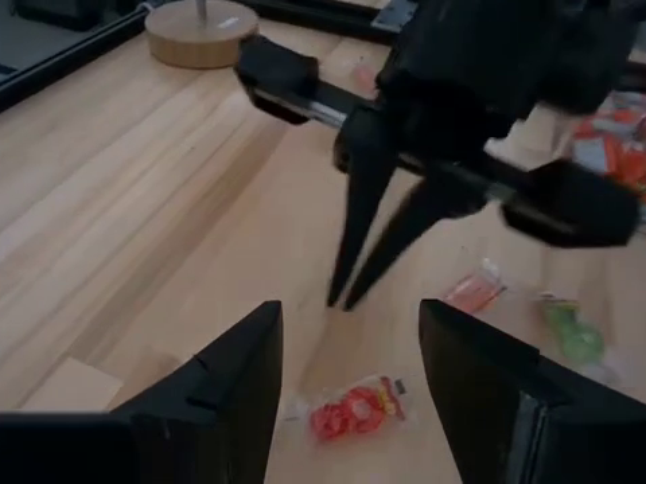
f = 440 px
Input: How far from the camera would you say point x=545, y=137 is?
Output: Around 46.9 centimeters.
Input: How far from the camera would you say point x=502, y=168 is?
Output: Around 20.1 centimeters.
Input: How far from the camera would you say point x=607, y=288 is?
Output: Around 33.1 centimeters.
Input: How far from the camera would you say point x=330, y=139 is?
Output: Around 43.5 centimeters.
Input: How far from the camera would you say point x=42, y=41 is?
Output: Around 230.1 centimeters.
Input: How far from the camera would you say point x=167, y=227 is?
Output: Around 33.5 centimeters.
